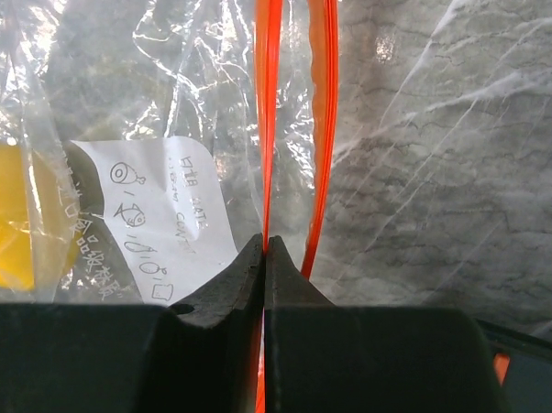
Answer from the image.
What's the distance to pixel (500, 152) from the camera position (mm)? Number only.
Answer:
133
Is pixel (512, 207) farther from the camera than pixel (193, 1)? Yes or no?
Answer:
No
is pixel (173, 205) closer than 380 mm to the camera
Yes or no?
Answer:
Yes
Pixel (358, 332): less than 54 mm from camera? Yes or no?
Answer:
Yes
